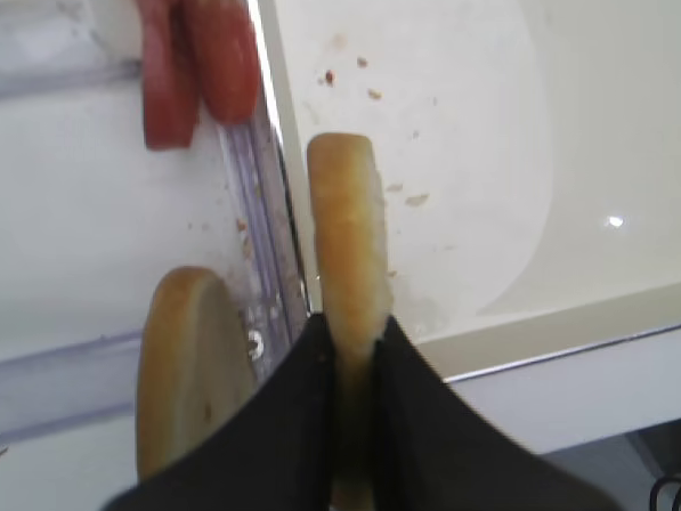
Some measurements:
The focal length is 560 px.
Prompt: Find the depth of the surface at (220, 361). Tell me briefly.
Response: 18.9 centimeters, roughly.

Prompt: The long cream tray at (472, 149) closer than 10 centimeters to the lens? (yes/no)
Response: No.

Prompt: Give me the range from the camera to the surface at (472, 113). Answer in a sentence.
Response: That's 24.2 centimeters.

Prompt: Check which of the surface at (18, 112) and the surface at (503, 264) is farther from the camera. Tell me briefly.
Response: The surface at (503, 264), I'd say.

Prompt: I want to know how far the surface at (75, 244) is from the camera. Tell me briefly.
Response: 23.3 centimeters or so.

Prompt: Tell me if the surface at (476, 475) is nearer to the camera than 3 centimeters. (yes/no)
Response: No.

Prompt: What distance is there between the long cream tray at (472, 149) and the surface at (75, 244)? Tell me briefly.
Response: Roughly 17.3 centimeters in a straight line.

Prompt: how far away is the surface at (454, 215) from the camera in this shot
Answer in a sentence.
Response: I'd say 25.1 centimeters.

